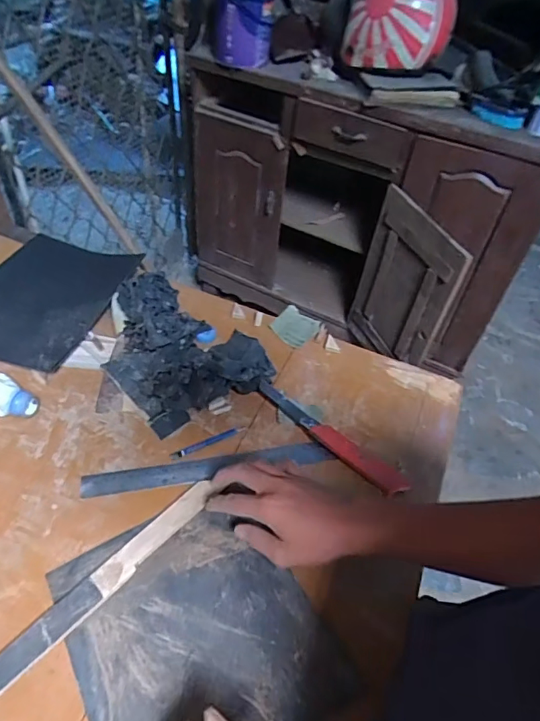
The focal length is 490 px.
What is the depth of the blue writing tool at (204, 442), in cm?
63.4
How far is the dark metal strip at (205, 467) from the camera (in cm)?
61.2
